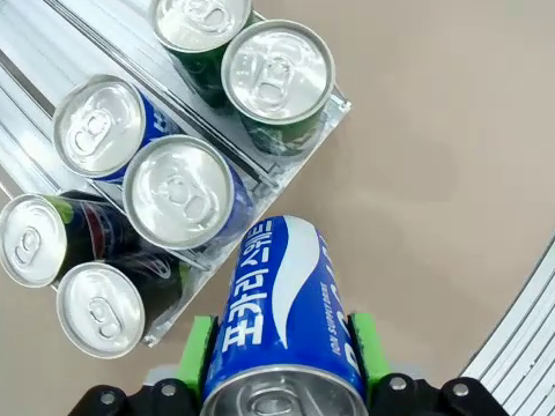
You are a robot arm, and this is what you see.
What's the camera depth reading for the spot at <76, 339>? Reply in plain English.
=> Looks like 202 mm.
How far apart are the spot at <71, 8> and the spot at <76, 339> in real space, point to point? Reply in plain English.
=> 302 mm or so.
How far does the spot at <449, 296> sit from the blue-and-white Pocari Sweat can at <281, 312>? Reply in plain English.
=> 249 mm or so.
If I drew a straight line from the spot at <340, 283> to the spot at <384, 101>, how long would it be? Reply in plain English.
=> The distance is about 153 mm.
what is distance of the spot at <449, 296> to the camera
Reply in plain English.
=> Around 324 mm.
Is the blue-and-white Pocari Sweat can at <281, 312> nearer to the point the photo was taken from than the spot at <340, 283>?
=> yep
Estimate the true distance between the spot at <147, 149> and the spot at <235, 252>. Reply in plain English.
=> Somewhere around 159 mm.
Farther one, the spot at <384, 101> or the spot at <147, 149>? Reply in plain English.
=> The spot at <384, 101> sits farther back.
